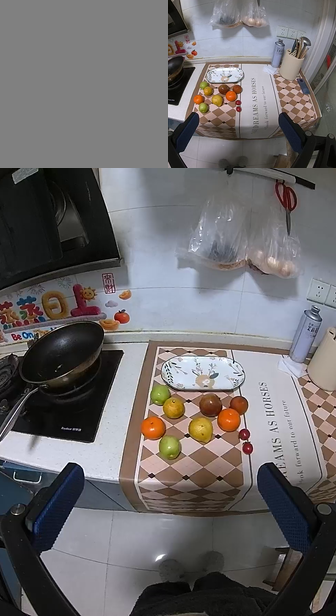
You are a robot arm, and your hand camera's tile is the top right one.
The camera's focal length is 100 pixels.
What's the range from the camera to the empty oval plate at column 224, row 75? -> ~69.7 centimetres
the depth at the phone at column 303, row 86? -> ~67.8 centimetres
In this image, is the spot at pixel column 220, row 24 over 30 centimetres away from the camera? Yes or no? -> yes
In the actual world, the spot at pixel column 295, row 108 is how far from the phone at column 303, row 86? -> ~22.4 centimetres
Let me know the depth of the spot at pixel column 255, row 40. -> ~70.3 centimetres
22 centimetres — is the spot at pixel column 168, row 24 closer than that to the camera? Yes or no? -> no
